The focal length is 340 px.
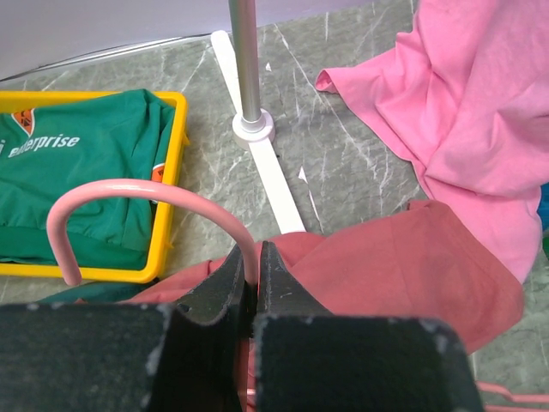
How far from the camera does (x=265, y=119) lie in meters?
0.459

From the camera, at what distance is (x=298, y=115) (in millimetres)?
492

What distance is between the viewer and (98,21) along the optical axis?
0.513 meters

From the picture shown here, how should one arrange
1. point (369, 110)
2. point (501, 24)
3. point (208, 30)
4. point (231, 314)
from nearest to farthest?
point (231, 314) → point (501, 24) → point (369, 110) → point (208, 30)

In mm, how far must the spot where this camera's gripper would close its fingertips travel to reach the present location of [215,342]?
102

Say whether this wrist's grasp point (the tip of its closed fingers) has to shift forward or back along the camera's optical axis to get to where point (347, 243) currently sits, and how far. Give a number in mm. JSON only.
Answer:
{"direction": "forward", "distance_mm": 201}

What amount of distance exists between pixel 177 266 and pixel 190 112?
0.232 m

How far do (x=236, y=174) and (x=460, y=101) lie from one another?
0.323 meters

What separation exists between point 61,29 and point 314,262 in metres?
0.522

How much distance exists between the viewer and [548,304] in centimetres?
38.3

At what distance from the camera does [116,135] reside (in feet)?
1.338

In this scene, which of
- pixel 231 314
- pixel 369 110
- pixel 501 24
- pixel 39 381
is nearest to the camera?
pixel 39 381

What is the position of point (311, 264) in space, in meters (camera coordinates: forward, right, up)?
(0.338, 0.039, -0.057)

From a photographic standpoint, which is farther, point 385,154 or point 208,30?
point 208,30

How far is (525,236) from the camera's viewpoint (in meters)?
0.384

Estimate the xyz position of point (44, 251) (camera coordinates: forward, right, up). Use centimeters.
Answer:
(38.4, -26.5, -5.1)

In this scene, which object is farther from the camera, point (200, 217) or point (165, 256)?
point (200, 217)

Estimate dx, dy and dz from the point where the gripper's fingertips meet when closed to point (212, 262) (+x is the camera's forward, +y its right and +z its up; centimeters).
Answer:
(25.5, -6.8, -4.7)

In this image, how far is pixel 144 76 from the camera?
1.742 ft

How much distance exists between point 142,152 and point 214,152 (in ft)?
0.344

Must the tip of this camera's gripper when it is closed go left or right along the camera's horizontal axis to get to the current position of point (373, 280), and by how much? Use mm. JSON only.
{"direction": "right", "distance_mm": 107}

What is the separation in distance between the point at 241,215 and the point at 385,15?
41.9cm

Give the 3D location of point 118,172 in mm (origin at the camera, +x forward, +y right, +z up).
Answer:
(394, -182, 42)

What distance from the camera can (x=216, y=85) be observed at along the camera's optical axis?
20.39 inches

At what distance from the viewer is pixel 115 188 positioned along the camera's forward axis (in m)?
0.094

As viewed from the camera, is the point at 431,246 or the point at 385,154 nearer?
the point at 431,246

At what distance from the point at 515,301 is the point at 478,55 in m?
0.297
